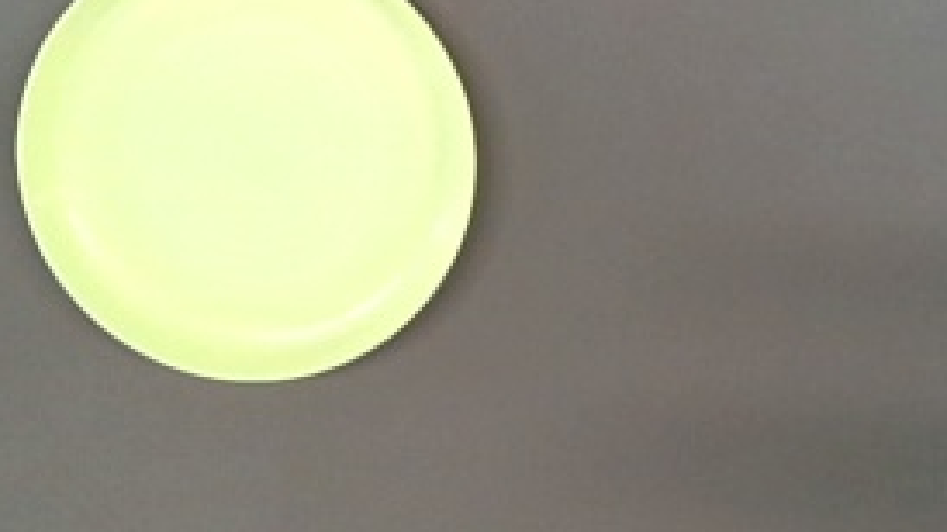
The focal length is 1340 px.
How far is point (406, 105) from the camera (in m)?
0.551
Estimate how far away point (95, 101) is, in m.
0.546
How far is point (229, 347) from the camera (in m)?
0.563
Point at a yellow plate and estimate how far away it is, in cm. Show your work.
Location: (247, 122)
Endpoints: (19, 155), (475, 155)
Span in pixels = 475 - 19 = 456 px
True span ≈ 18.5 cm
Distance = focal length * true span / span in pixels = 1340 * 18.5 / 456 = 54.4 cm
